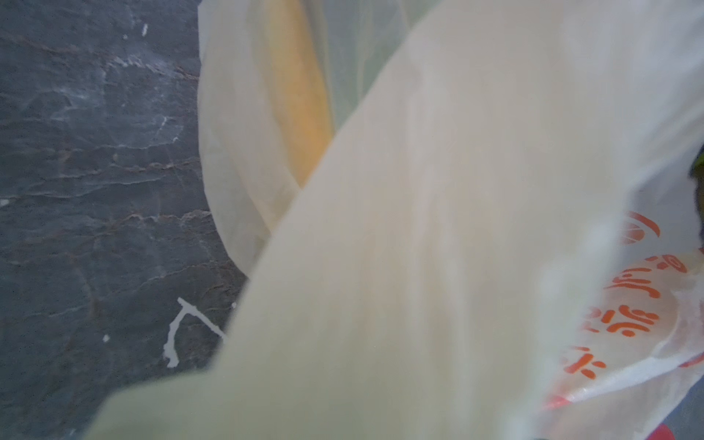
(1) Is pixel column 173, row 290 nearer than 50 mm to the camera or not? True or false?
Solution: false
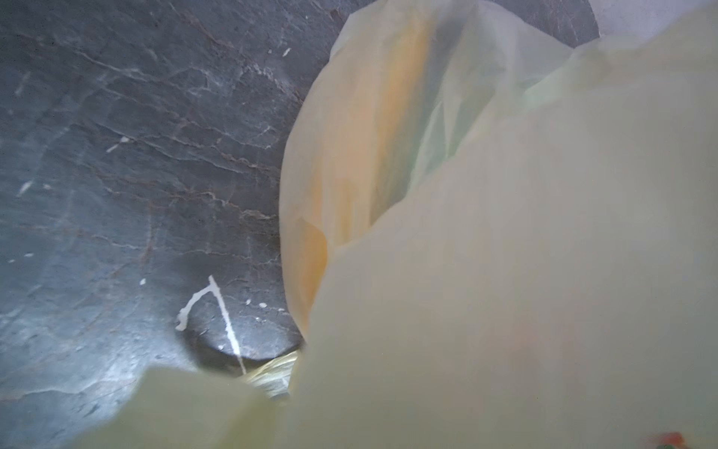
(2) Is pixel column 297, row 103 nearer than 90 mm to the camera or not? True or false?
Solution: false
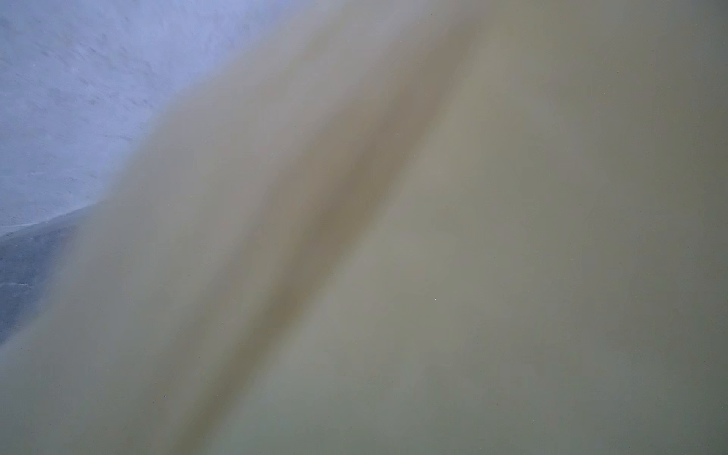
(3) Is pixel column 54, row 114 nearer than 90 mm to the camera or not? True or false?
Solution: false
